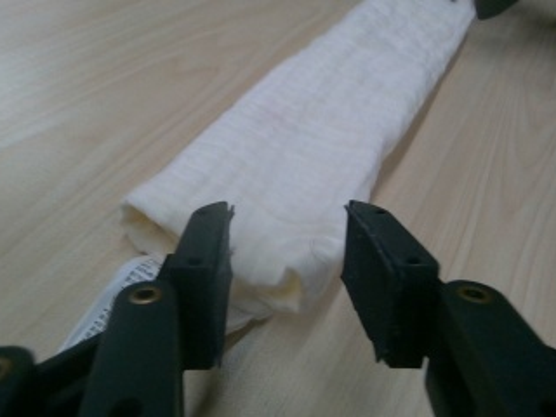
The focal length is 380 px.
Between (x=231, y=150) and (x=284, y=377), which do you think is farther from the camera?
(x=231, y=150)

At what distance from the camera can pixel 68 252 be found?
130 mm

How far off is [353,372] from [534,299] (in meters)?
0.088

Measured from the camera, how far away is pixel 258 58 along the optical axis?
22.4cm

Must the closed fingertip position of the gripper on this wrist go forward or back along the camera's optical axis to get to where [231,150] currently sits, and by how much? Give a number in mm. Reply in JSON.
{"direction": "forward", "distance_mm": 34}

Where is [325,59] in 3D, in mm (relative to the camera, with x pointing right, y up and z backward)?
(25, 80, -204)

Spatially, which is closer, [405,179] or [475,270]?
[475,270]

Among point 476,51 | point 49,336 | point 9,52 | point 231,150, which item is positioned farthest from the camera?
point 476,51

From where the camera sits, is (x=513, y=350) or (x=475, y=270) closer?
(x=513, y=350)

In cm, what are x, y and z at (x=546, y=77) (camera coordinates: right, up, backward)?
(19.1, 9.4, -28.1)

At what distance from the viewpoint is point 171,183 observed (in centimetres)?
12.6

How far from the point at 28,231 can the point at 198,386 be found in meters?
0.083

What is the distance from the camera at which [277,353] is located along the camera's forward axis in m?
0.125

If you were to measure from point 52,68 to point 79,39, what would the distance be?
0.030m

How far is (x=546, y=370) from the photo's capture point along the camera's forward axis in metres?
0.054

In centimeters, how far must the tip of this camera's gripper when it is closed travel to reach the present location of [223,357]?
4.6

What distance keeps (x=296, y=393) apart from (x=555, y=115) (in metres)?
0.246

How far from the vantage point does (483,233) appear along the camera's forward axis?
17.7 cm

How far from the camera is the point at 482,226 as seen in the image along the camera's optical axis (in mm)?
179

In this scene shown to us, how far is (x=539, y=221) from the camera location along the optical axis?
0.190m

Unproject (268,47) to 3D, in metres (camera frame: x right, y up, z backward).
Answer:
(-0.006, 0.099, -0.233)

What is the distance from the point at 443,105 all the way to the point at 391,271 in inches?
7.54

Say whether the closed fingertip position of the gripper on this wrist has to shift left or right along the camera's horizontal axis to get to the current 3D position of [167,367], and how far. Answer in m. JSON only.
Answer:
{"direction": "left", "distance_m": 0.017}

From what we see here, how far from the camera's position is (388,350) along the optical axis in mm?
75

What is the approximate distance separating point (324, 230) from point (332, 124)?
6.7 centimetres

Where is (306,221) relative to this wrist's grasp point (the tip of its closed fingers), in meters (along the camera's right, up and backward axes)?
(0.008, 0.003, -0.017)

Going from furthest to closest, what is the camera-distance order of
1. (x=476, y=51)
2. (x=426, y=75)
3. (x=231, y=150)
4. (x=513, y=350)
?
(x=476, y=51) > (x=426, y=75) > (x=231, y=150) > (x=513, y=350)
